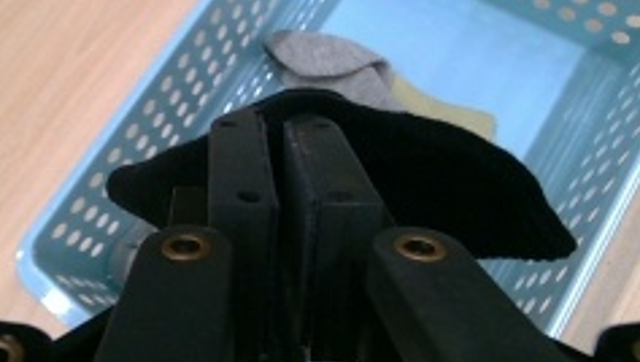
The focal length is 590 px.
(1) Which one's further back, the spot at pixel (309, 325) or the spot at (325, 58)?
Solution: spot at (325, 58)
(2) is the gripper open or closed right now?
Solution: it's nearly closed, with just a narrow gap showing between the jaws.
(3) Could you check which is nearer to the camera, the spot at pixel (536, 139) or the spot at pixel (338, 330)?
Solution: spot at pixel (338, 330)
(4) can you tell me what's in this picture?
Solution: a black robot gripper is over a blue plastic basket on a wooden surface, with black, grey and yellowish fabric items in the basket area.
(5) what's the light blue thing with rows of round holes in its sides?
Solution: a plastic basket
